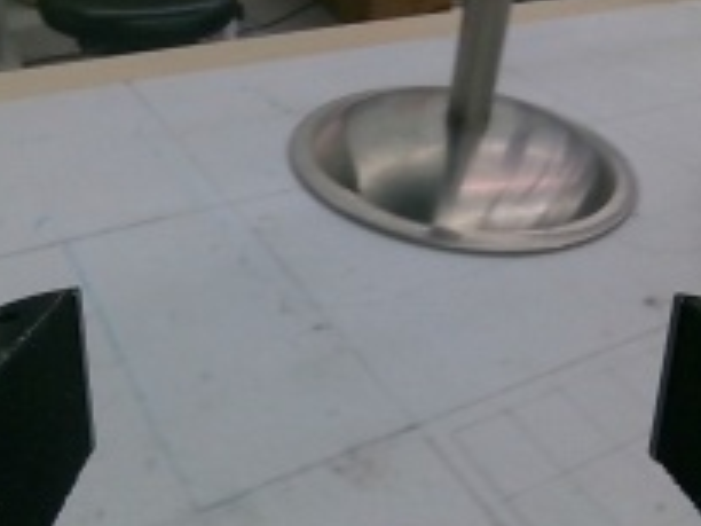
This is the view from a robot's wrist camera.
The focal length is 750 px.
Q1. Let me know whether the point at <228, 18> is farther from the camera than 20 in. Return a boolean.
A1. True

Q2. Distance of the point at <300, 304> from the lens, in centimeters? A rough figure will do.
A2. ~24 cm

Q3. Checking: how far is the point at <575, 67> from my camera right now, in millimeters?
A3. ~441 mm

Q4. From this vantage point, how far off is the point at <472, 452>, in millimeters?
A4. ~199 mm

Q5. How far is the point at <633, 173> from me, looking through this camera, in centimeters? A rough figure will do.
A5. ~34 cm

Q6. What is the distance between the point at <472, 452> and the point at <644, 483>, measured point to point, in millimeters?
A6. ~44 mm

